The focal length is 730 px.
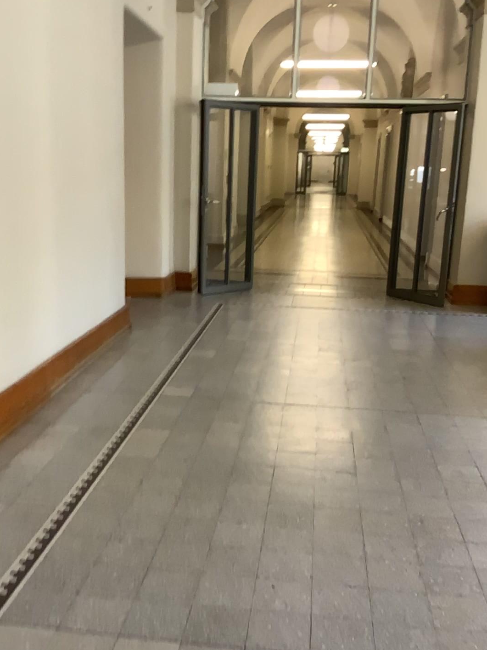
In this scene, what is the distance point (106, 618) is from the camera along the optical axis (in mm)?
2392

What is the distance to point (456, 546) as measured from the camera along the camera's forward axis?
2915 mm

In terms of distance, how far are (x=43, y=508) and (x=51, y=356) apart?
1.72 metres

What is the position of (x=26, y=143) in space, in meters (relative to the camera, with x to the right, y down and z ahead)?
(-1.23, -1.03, 4.12)

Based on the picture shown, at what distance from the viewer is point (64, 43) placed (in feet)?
15.3

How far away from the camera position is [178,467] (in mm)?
3577

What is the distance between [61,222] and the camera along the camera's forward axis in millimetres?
4740

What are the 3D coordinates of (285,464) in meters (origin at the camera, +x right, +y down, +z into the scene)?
(0.21, 0.69, 3.67)

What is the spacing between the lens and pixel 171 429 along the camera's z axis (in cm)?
407

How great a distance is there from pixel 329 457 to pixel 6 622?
1.89 m

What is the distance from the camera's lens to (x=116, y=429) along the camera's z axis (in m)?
4.04

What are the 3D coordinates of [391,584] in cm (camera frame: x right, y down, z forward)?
(53, 93, 264)

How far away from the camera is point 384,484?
3.47m

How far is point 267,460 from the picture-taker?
370 cm

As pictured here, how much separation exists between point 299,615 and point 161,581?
0.51 metres
